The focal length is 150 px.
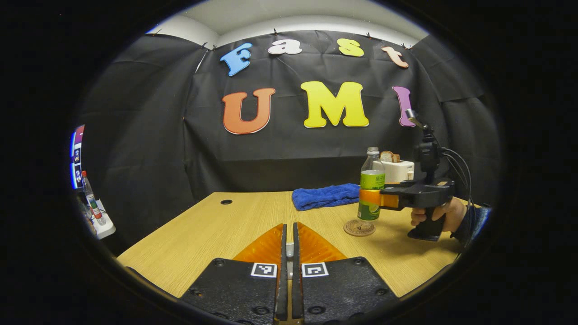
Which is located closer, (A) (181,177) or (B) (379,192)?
(B) (379,192)

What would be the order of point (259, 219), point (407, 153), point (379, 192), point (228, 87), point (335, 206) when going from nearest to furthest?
1. point (379, 192)
2. point (259, 219)
3. point (335, 206)
4. point (407, 153)
5. point (228, 87)

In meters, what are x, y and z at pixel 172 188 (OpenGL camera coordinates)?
(-0.588, -0.140, -0.533)

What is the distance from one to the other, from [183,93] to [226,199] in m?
0.74

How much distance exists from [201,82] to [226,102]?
29.0 cm

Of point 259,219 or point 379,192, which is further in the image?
point 259,219

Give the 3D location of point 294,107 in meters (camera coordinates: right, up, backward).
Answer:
(0.025, 0.306, -0.630)

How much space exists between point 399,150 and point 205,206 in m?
0.96

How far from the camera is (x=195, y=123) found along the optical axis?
62.8 cm

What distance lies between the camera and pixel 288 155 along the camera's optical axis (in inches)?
24.85

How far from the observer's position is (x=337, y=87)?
0.59 metres

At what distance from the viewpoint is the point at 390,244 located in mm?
204

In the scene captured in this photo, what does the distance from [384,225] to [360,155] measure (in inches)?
15.88

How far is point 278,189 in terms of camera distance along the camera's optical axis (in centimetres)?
66.2

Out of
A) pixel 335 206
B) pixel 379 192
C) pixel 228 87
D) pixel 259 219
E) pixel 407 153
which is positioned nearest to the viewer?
pixel 379 192

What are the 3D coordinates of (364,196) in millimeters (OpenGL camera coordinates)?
(144, -71, -240)

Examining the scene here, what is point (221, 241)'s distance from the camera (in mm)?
270

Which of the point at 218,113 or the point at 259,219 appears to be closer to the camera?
the point at 259,219

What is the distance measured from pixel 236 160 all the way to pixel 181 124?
16.49 inches

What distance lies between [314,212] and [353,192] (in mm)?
175

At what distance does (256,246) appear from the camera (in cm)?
9.3

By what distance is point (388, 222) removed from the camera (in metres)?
0.30

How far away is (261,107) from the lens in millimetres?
643
